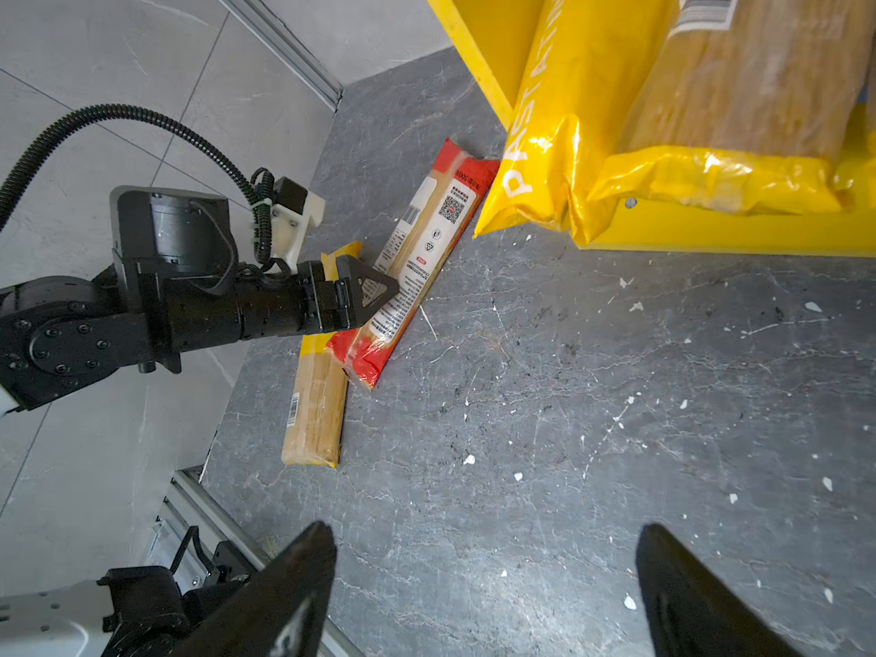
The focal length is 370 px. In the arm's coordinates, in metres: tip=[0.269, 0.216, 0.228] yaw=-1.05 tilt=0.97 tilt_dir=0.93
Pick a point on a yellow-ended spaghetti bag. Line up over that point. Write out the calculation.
Yellow-ended spaghetti bag: pixel (734, 133)
Going straight down, the gripper lands at: (634, 505)
Error right in the image ≈ 0.082 m
Error up in the image ≈ 0.118 m
Image right, in the arm's axes = (cos(yaw), sin(yaw)) = (cos(-1.05), sin(-1.05)) = (0.498, -0.867)
Image up, in the arm's axes = (-sin(yaw), cos(yaw)) = (0.867, 0.498)
Move = error right * image right + error up * image up = 0.082 * (0.498, -0.867) + 0.118 * (0.867, 0.498) = (0.143, -0.012) m
Goal = tip + move = (0.269, 0.216) + (0.143, -0.012) = (0.412, 0.204) m
Length of the move = sqrt(0.143^2 + (-0.012)^2) = 0.144 m
Already lined up (within 0.02 m)? 0.144 >= 0.02, so no
